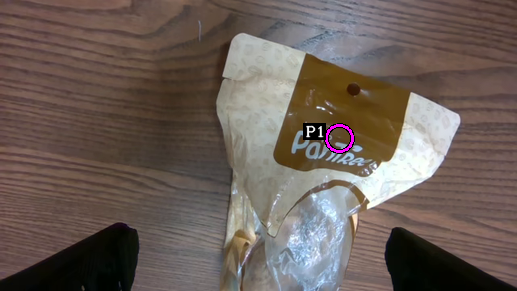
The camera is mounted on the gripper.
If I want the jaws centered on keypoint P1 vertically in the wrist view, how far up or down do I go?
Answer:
up 1.1 cm
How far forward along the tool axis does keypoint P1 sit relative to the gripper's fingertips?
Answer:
6.4 cm
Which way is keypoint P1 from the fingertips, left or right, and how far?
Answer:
right 4.6 cm
